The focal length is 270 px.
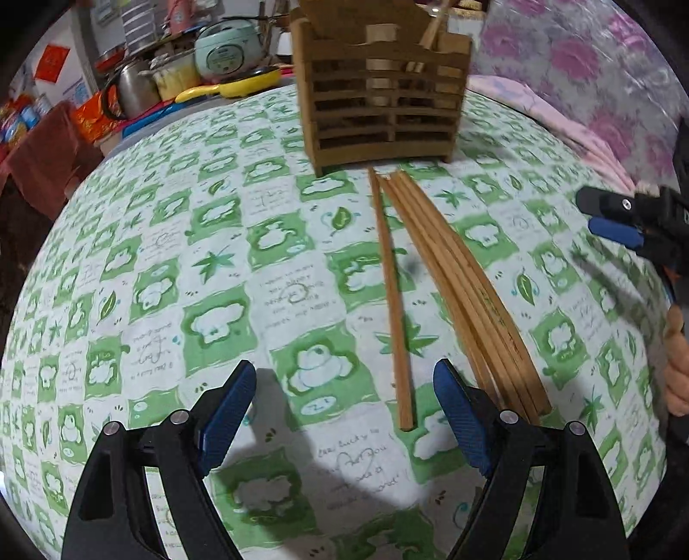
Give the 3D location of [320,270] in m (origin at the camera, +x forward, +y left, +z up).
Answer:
(0.154, 0.015, 0.013)

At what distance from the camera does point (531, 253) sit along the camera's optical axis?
164 mm

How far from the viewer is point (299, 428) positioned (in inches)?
4.19

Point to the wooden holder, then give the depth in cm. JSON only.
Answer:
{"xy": [383, 107], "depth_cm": 17.3}

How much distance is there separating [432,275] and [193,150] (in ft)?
1.059

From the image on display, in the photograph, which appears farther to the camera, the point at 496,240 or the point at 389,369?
the point at 496,240

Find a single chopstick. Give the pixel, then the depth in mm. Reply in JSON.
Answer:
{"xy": [389, 297], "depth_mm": 144}

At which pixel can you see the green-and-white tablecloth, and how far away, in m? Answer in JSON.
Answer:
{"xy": [223, 266], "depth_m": 0.156}

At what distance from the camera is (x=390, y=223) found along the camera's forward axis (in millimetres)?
177

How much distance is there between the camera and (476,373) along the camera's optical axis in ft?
0.385

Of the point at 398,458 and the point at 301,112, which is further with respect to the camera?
the point at 301,112

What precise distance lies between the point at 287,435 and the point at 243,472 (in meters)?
0.029

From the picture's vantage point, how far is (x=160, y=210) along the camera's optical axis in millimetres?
195

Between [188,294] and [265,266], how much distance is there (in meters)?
0.053

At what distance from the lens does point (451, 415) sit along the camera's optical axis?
9.3cm

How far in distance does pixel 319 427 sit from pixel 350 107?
0.696 feet

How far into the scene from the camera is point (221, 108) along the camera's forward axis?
14.61 inches

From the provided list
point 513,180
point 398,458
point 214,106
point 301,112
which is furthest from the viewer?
point 214,106

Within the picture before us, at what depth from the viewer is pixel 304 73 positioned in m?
0.137

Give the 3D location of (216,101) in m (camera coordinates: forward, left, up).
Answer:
(0.437, 0.298, 0.443)
